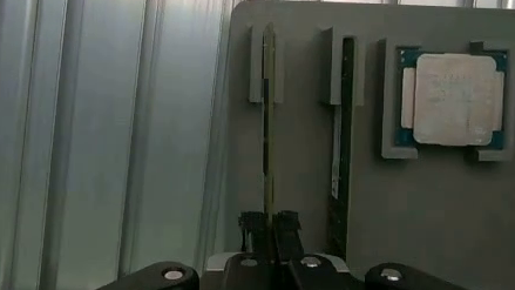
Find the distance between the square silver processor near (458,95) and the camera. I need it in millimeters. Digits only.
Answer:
218
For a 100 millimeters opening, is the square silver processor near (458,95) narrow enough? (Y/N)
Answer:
Y
